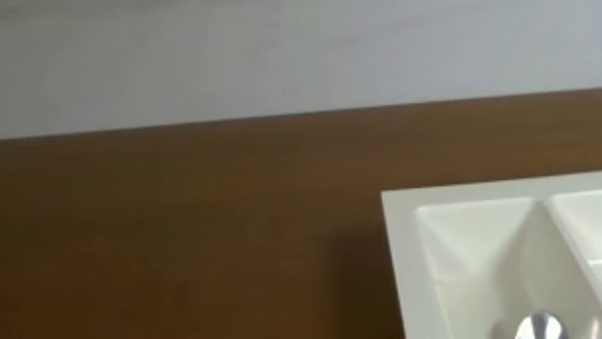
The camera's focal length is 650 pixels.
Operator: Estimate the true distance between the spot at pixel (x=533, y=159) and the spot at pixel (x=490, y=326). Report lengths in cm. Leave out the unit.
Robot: 20.2
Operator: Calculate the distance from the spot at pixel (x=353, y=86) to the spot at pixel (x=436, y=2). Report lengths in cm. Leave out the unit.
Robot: 10.8
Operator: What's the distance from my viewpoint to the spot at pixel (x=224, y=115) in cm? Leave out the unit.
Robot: 63.3
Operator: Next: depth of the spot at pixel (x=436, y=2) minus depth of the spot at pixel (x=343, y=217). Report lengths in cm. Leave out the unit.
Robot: 11.7
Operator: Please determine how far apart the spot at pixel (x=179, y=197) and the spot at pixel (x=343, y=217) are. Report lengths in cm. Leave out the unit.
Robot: 13.6
